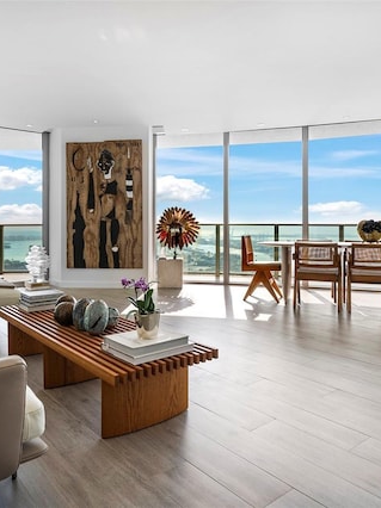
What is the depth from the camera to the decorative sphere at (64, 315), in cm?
265.0
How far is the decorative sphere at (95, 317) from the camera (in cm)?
244.3
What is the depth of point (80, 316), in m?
2.557
